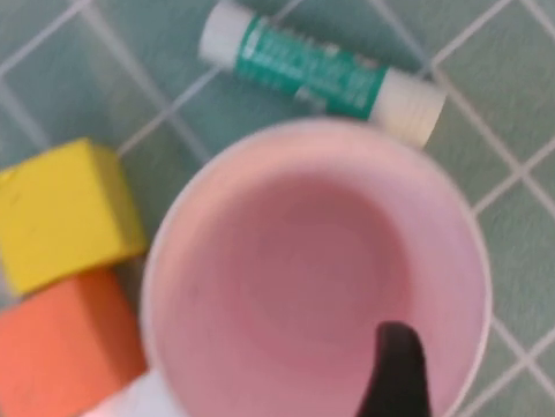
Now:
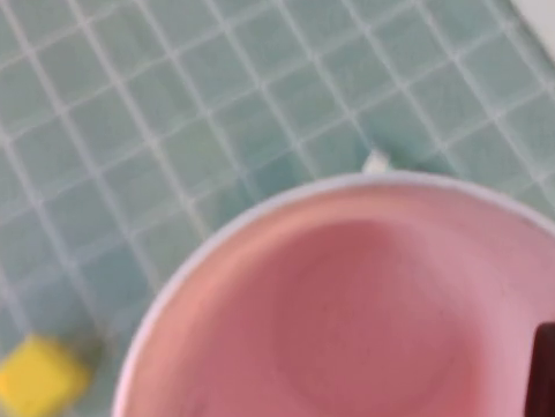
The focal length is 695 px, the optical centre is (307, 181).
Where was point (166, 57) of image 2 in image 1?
out of view
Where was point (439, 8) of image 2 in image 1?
out of view
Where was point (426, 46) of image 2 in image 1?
out of view
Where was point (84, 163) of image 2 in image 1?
out of view
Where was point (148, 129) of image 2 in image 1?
out of view
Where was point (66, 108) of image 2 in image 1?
out of view
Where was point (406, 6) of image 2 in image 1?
out of view
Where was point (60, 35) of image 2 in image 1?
out of view
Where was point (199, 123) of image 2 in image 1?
out of view
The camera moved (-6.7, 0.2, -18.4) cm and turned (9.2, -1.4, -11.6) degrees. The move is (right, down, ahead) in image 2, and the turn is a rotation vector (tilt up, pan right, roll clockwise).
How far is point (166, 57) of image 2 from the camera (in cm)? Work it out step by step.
Match in image 1: out of view, so can't triangulate
Estimated depth ≈ 47.0 cm
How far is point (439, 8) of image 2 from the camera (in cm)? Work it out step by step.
Match in image 1: out of view, so can't triangulate
Estimated depth ≈ 47.7 cm
